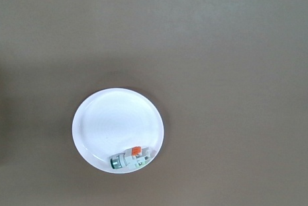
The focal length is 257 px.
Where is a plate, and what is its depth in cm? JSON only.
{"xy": [111, 122], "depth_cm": 52.5}
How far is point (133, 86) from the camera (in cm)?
50.5
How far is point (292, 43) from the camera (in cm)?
48.6
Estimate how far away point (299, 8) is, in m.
0.466
